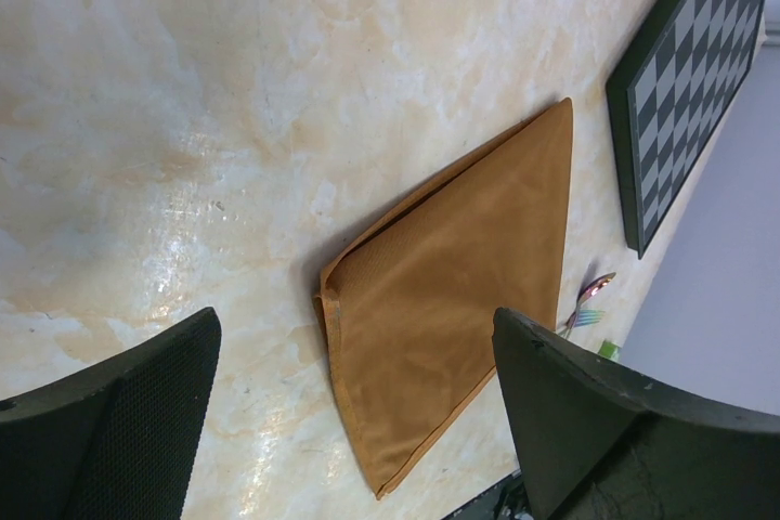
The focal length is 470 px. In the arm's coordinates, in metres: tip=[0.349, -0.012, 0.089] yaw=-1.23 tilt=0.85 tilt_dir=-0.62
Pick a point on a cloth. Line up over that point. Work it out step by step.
Cloth: pixel (455, 259)
Where the gripper would land: (237, 252)
Offset right in the picture ~ 0.155 m
Offset up in the picture ~ -0.048 m
Picture right, in the arm's axes = (cos(yaw), sin(yaw)) = (cos(-1.23), sin(-1.23)) = (0.334, -0.942)
Picture up, in the arm's axes = (-sin(yaw), cos(yaw)) = (0.942, 0.334)
Move = offset right * picture right + offset up * picture up = 0.155 * (0.334, -0.942) + (-0.048) * (0.942, 0.334) = (0.007, -0.162) m
Target = tip + move = (0.349, -0.012) + (0.007, -0.162) = (0.356, -0.174) m
Length of the move = sqrt(0.007**2 + (-0.162)**2) = 0.162 m
Lined up to begin with (within 0.02 m)? 0.162 >= 0.02, so no
